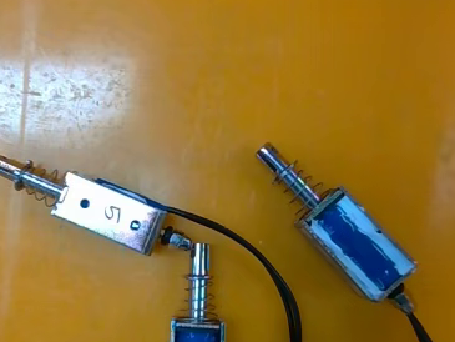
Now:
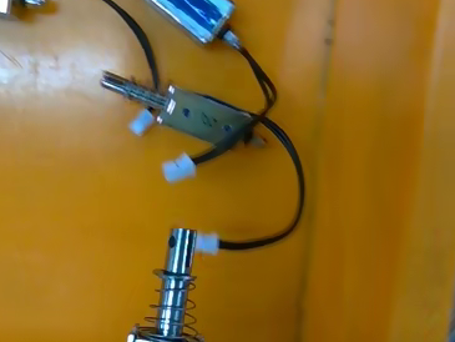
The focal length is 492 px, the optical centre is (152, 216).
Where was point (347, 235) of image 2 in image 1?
out of view
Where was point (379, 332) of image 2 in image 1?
out of view
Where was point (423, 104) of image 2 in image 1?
out of view
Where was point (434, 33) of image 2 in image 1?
out of view
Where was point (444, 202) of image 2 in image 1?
out of view
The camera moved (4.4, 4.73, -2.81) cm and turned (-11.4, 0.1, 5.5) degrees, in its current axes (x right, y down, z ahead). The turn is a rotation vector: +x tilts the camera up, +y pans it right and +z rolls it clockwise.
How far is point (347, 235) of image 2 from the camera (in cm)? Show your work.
Match in image 1: out of view, so can't triangulate
Estimated depth ≈ 16.2 cm
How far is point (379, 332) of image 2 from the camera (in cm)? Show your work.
Match in image 1: out of view, so can't triangulate
Estimated depth ≈ 13.8 cm
